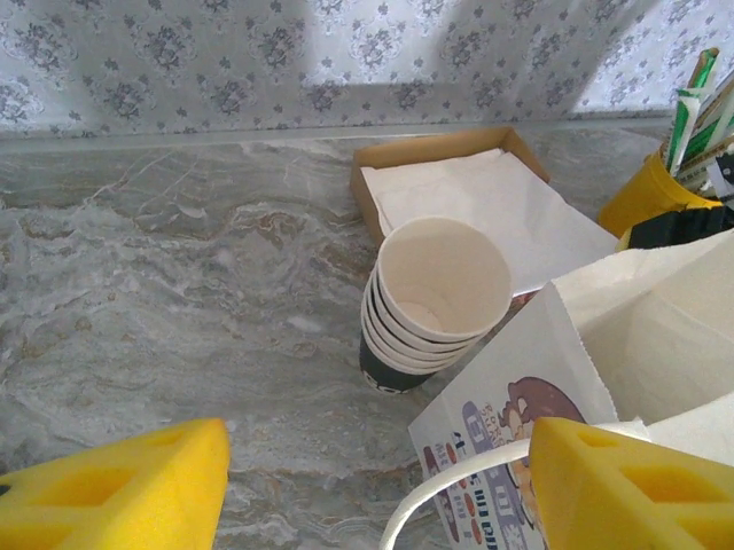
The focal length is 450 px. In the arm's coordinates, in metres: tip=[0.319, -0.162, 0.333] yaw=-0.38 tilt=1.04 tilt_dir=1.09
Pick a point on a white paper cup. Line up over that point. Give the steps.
White paper cup: at (444, 281)
Where the gripper would land: (310, 539)
Error right in the image ~ 0.079 m
Error up in the image ~ 0.161 m
Image right, in the arm's axes = (cos(yaw), sin(yaw)) = (cos(-0.38), sin(-0.38)) = (0.929, -0.371)
Image up, in the arm's axes = (-sin(yaw), cos(yaw)) = (0.371, 0.929)
Move = error right * image right + error up * image up = 0.079 * (0.929, -0.371) + 0.161 * (0.371, 0.929) = (0.133, 0.120) m
New position = tip + move = (0.319, -0.162) + (0.133, 0.120) = (0.452, -0.042) m
Length of the move = sqrt(0.133**2 + 0.120**2) = 0.179 m
Lined up before moving (within 0.02 m)? 0.179 >= 0.02, so no
